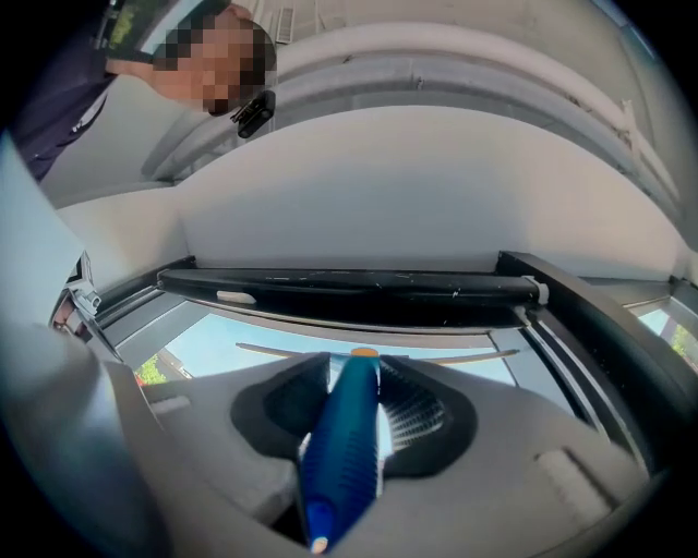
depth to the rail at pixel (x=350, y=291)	18 centimeters
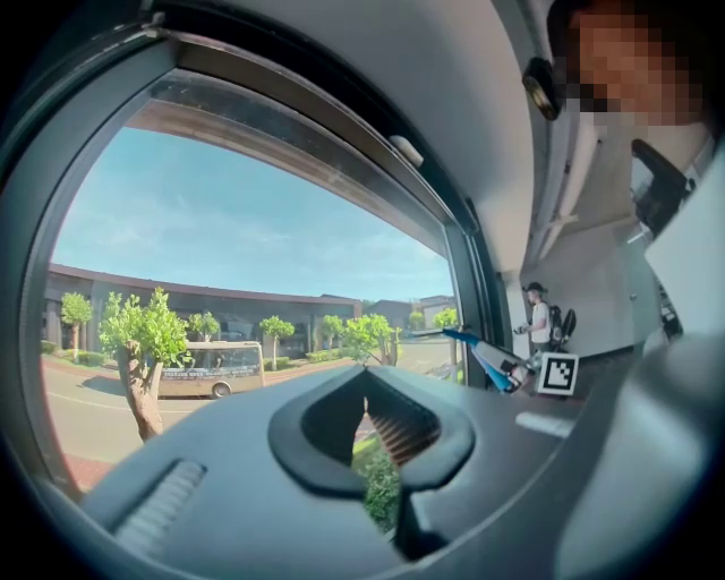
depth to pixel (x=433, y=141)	33 centimeters
